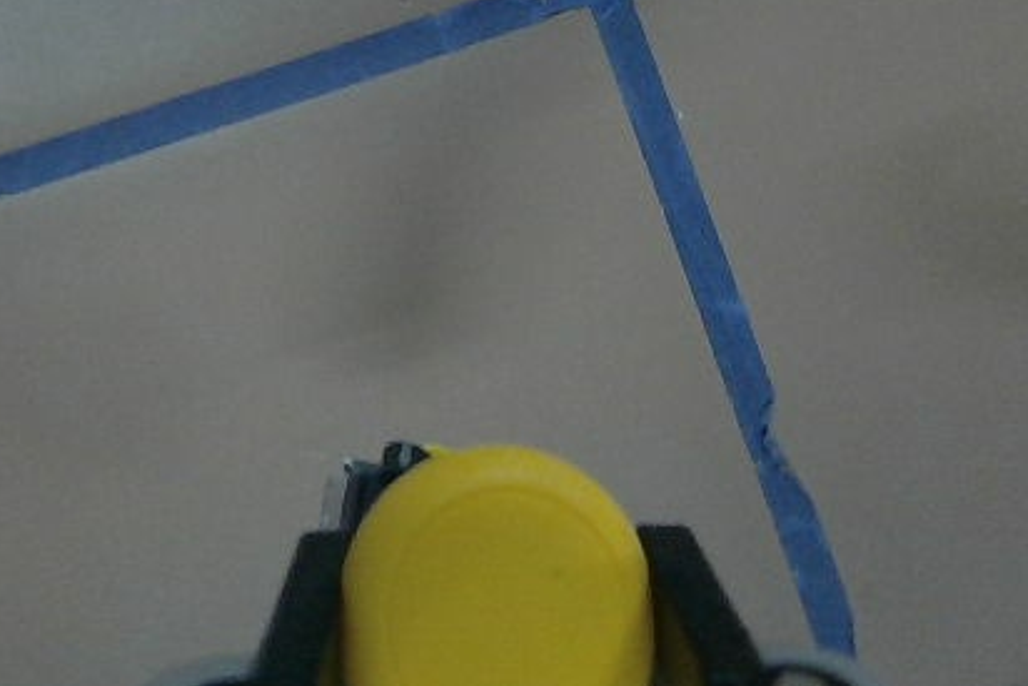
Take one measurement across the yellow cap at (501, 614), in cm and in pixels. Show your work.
Real size ≈ 3.7 cm
Edge pixels: (345, 614), (649, 614)
Size in the image = 649 − 345 = 304 px
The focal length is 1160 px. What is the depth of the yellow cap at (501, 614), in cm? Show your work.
Depth = focal length × real size / size in the image = 1160 × 3.7 / 304 = 14.1 cm
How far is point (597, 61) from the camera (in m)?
0.271
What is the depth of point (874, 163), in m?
0.268
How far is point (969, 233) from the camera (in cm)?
26.7
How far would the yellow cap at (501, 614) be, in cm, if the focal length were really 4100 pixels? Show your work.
Depth = focal length × real size / size in the image = 4100 × 3.7 / 304 = 49.9 cm
